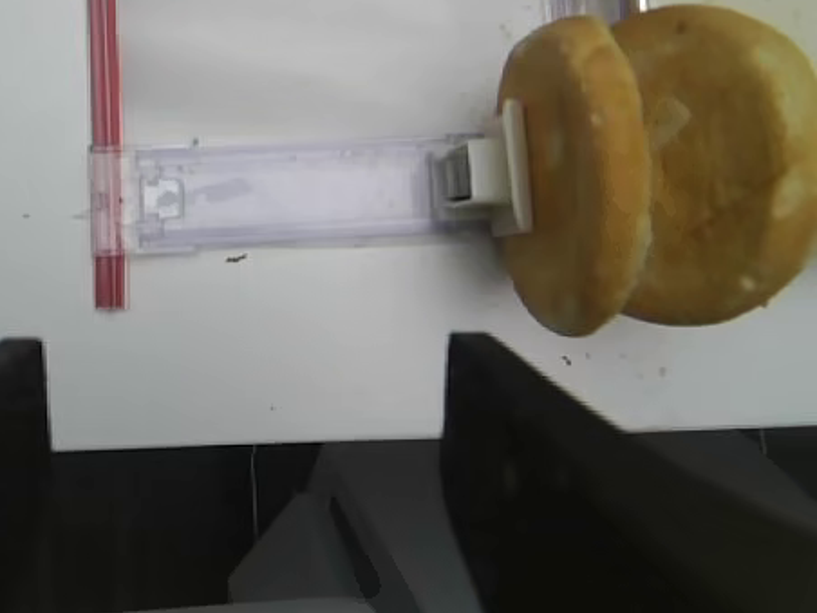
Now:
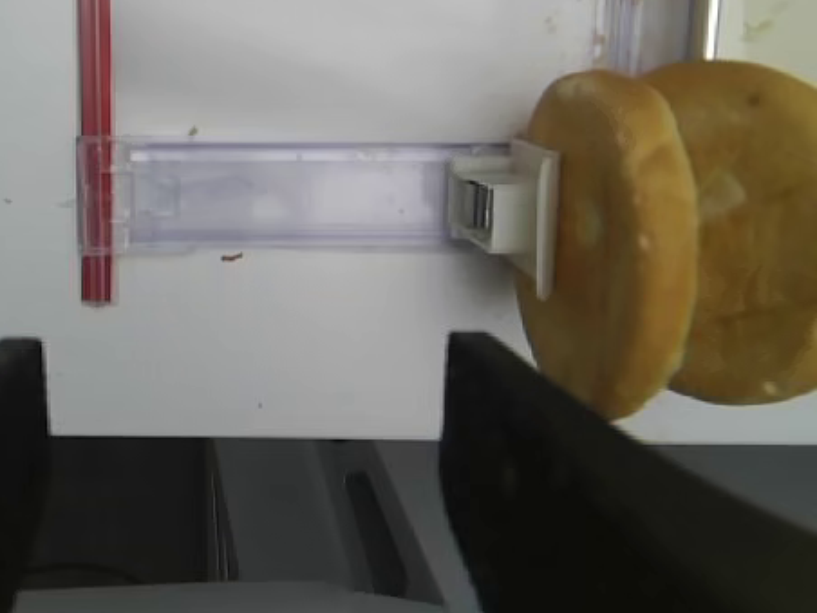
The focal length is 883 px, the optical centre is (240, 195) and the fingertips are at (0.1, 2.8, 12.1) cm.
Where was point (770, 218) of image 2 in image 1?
[713, 123]
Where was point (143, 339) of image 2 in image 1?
[155, 343]
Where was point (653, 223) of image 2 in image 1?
[600, 102]
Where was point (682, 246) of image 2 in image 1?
[629, 118]
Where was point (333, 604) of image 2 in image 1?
[357, 608]
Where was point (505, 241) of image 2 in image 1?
[483, 190]
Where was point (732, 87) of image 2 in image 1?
[662, 23]
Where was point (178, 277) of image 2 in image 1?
[187, 280]
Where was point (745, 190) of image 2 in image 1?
[689, 108]
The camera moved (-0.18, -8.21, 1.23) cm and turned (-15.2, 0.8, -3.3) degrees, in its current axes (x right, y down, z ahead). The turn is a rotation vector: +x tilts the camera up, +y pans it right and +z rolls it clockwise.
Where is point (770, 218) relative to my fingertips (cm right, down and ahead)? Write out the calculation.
Same point in image 1: (713, 123)
Lens distortion: small
Without the rotation = (713, 123) rotated by (15.2, -0.8, 3.3) degrees = (733, -93)
Disparity in y = -93 - 218 = -311 px
Pixels from centre = -93 - 195 = -288 px
Depth = (focal length * move down - pixels from centre * move ahead) / disparity = (883 * (-8.21) - (-288) * 1.23) / (-311) = (-7249.43 - (-354.24)) / (-311) = -6895.19 / (-311) = 22.2 cm
Right of the camera = (x - centre x) * depth / focal length = (770 - 240) * 22.2 / 883 = 13.3 cm
Down from the camera = (y - centre y) * depth / focal length = (218 - 195) * 22.2 / 883 = 0.6 cm
From the fingertips = (right, down, depth) - fingertips = (13.3, 0.6, 22.2) - (0.1, 2.8, 12.1) = (13.2, -2.2, 10.1) cm
Is that point where the fingertips would close? no
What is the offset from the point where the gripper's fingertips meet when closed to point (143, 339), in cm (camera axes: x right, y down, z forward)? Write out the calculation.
Same point in image 1: (155, 343)
Lens distortion: small
Without the rotation = (155, 343) rotated by (15.2, -0.8, 3.3) degrees = (142, 102)
Disparity in y = 102 - 339 = -237 px
Pixels from centre = 102 - 195 = -93 px
Depth = (focal length * move down - pixels from centre * move ahead) / disparity = (883 * (-8.21) - (-93) * 1.23) / (-237) = (-7249.43 - (-114.39)) / (-237) = -7135.04 / (-237) = 30.1 cm
Right of the camera = (x - centre x) * depth / focal length = (143 - 240) * 30.1 / 883 = -3.3 cm
Down from the camera = (y - centre y) * depth / focal length = (339 - 195) * 30.1 / 883 = 4.9 cm
From the fingertips = (right, down, depth) - fingertips = (-3.3, 4.9, 30.1) - (0.1, 2.8, 12.1) = (-3.4, 2.1, 18.0) cm
Is that point where the fingertips would close? no
